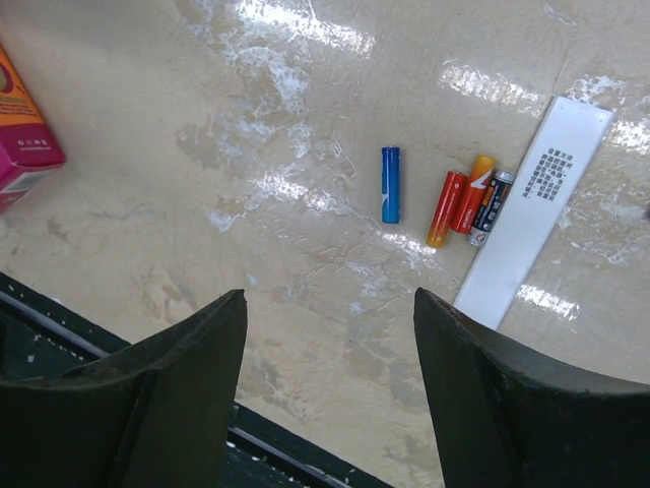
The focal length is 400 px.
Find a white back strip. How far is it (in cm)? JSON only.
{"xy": [533, 208], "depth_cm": 21.0}
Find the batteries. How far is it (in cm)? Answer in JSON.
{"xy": [391, 183], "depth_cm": 22.5}
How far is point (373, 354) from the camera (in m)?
0.27
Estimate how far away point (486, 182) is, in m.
0.21
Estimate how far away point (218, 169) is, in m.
0.27
